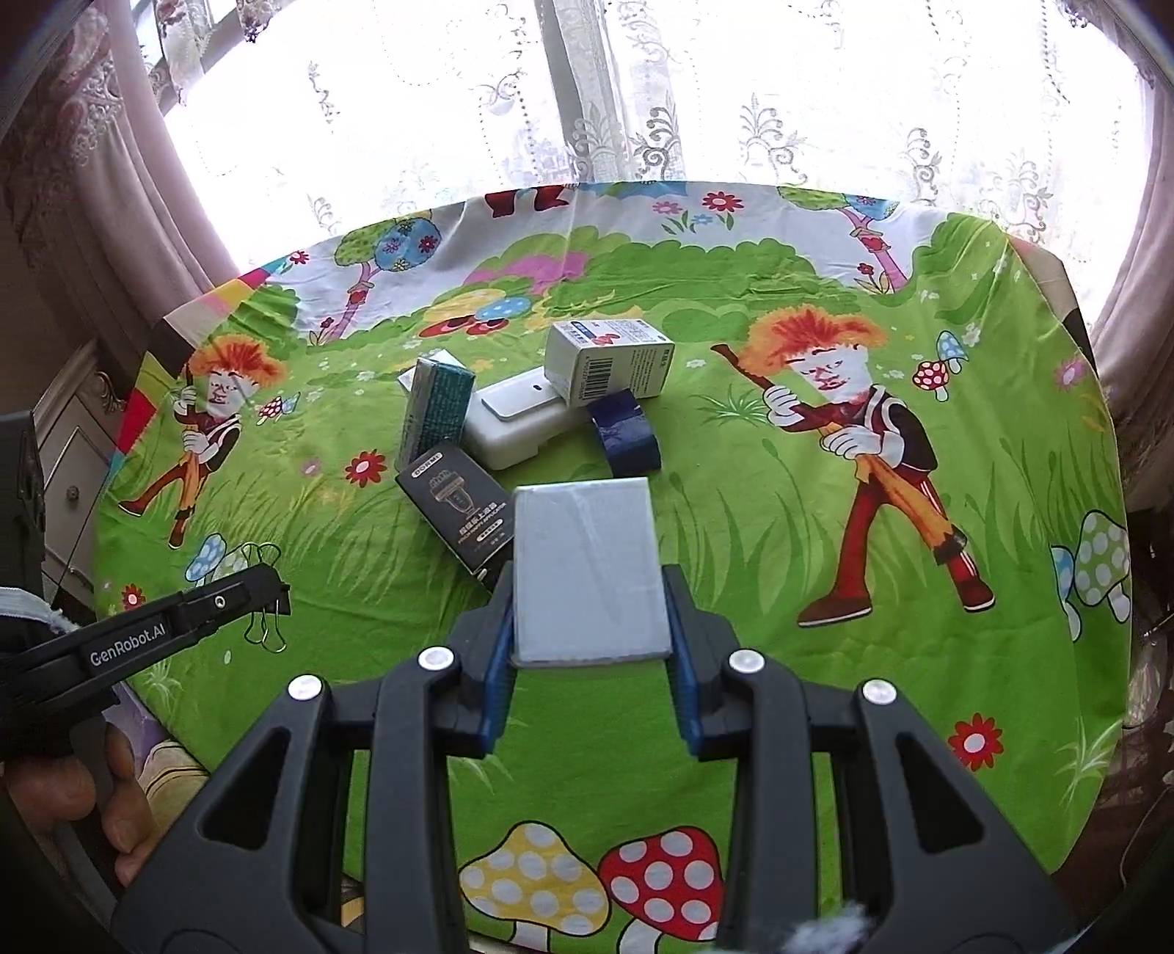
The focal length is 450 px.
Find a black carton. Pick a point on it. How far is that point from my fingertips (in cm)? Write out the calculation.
Where the fingertips would meet: at (598, 579), depth ~ 12.9 cm
Black carton: at (462, 501), depth ~ 21.0 cm
Ahead = object depth - fingertip depth = 21.0 - 12.9 = 8.1 cm
Right of the fingertips ~ -6.5 cm
Down from the fingertips ~ -1.4 cm
Distance = sqrt(ahead**2 + right**2 + down**2) = sqrt(8.1**2 + (-6.5)**2 + (-1.4)**2) = 10.5 cm
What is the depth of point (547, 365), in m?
0.279
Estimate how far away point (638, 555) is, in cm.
9.8
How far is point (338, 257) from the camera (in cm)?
52.4
